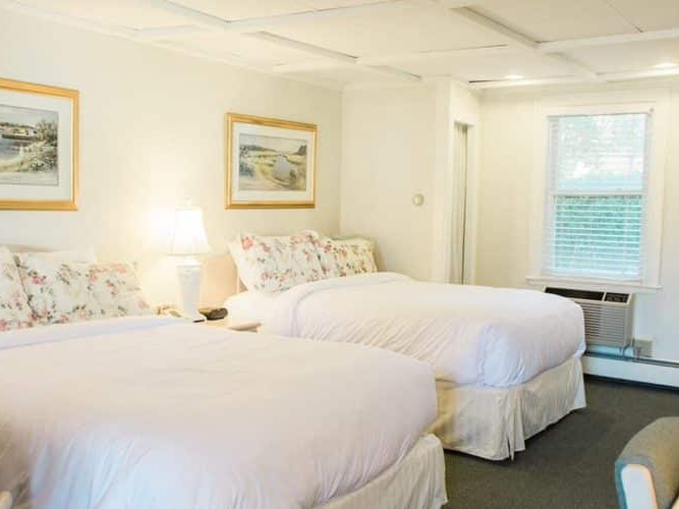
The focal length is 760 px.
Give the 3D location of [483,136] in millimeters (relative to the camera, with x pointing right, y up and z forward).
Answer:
(1211, 992, 6397)

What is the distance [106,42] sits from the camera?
4313mm

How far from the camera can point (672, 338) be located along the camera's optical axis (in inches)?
224

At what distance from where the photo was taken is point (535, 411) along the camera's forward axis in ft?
14.1

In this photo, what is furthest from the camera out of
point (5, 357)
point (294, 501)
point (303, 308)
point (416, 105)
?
point (416, 105)

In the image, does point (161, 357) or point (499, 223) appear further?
point (499, 223)

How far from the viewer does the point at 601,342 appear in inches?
227

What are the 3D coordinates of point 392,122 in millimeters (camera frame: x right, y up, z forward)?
(427, 1062, 6119)

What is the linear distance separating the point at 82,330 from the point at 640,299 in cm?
418

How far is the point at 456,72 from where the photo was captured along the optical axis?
5.55m

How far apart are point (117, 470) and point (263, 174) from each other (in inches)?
143

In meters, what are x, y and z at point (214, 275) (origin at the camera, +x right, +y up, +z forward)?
(-0.84, -0.14, 5.09)

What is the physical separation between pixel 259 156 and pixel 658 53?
2.74 m

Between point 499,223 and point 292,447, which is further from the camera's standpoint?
point 499,223

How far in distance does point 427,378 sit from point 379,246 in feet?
10.3

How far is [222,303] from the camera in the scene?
202 inches

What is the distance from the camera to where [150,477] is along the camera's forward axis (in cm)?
204

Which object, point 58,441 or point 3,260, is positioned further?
point 3,260

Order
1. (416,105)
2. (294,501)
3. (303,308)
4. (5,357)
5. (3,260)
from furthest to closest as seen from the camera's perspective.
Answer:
(416,105), (303,308), (3,260), (5,357), (294,501)

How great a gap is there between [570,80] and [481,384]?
9.06 ft

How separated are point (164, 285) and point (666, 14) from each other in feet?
10.5

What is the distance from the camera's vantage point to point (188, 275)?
176 inches

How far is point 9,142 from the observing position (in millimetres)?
3863
